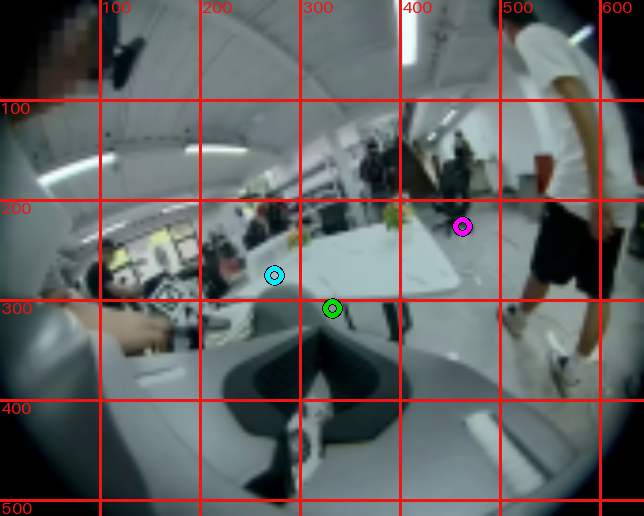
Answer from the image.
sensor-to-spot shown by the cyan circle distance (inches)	24
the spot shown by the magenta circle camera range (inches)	79
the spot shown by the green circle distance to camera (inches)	57
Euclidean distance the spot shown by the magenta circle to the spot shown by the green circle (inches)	98
